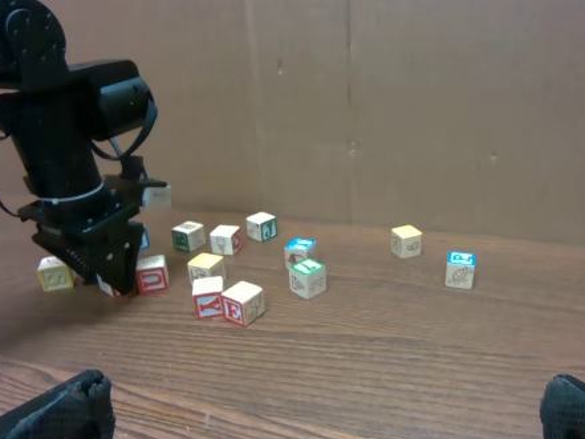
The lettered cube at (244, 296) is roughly 39 mm across.
